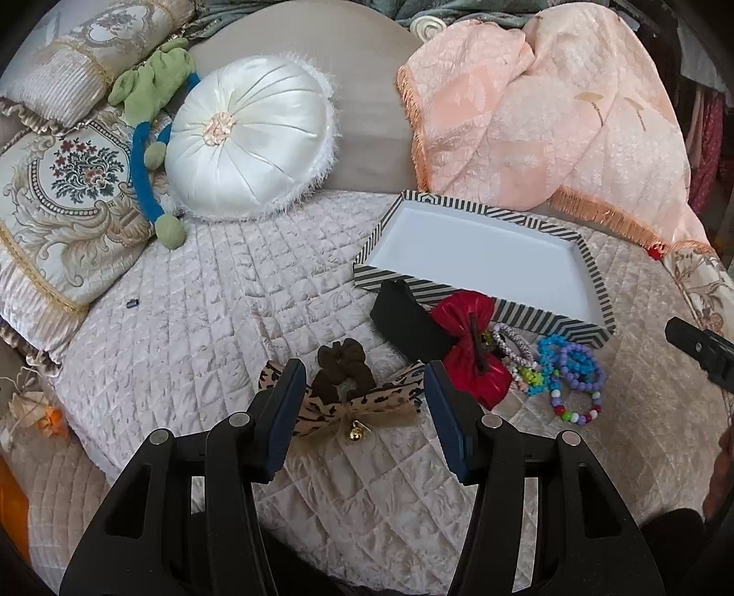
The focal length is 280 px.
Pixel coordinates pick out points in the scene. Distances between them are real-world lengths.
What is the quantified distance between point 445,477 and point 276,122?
1.788 ft

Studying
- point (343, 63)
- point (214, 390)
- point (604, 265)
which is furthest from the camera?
point (343, 63)

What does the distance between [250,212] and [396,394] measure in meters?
0.416

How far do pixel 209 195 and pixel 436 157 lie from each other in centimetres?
43.3

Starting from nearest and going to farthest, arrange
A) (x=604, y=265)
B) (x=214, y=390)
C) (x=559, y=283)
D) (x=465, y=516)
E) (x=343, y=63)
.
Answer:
1. (x=465, y=516)
2. (x=214, y=390)
3. (x=559, y=283)
4. (x=604, y=265)
5. (x=343, y=63)

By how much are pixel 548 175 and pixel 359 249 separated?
1.299 ft

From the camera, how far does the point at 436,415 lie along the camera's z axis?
0.095 meters

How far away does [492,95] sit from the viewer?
0.386 metres

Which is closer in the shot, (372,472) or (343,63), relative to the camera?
(372,472)

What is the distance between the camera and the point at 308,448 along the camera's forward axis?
0.671 feet

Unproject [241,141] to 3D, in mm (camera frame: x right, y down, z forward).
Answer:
(-216, -283, 415)

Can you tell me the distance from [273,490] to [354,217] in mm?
421

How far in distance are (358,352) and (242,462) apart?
7.46 inches

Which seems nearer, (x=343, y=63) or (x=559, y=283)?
(x=559, y=283)

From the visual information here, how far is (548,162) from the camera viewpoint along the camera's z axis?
1.331 ft

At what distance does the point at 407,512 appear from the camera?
17.0cm

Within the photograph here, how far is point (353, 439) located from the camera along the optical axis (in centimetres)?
20.2

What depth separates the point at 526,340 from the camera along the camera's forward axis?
27.7cm

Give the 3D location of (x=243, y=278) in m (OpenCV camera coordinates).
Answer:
(-0.162, -0.030, 0.362)

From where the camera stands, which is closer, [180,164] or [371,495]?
[371,495]

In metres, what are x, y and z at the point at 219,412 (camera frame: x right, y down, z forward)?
(-0.134, 0.104, 0.226)

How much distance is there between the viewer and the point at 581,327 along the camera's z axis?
0.802 feet

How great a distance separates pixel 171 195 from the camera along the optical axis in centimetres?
47.7
